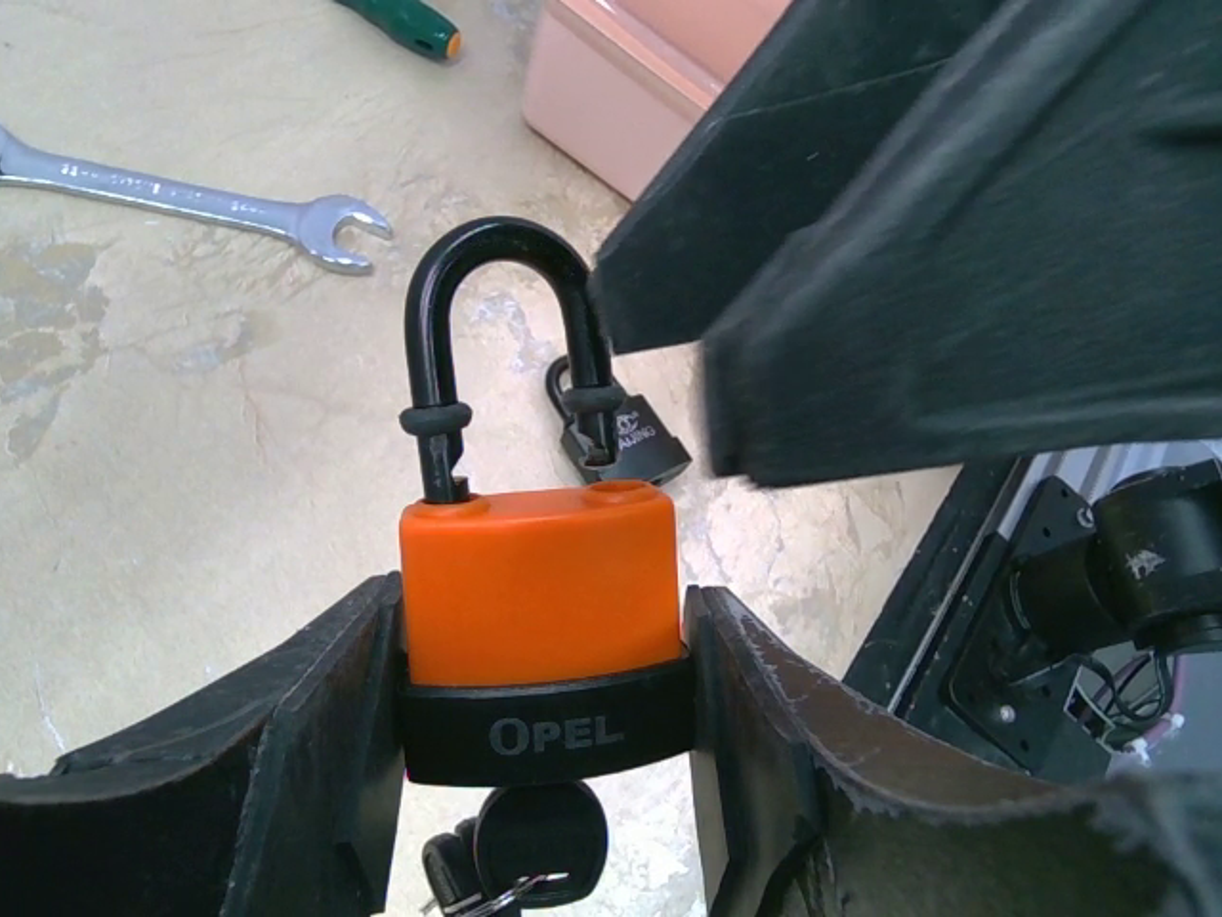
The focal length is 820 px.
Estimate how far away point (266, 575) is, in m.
0.369
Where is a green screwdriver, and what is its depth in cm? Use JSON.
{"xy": [432, 39], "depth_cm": 51.4}
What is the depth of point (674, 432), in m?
0.479
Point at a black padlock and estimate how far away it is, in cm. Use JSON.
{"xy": [655, 459], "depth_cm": 43.7}
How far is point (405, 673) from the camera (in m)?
0.132
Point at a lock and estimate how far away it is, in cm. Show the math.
Location: (543, 698)
Edge pixels: (419, 501), (671, 504)
Apparent span = sqrt((671 - 419)^2 + (504 - 501)^2) = 252 px
Real span: about 3.8 cm
Depth = focal length * real span / apparent span = 820 * 3.8 / 252 = 12.4 cm
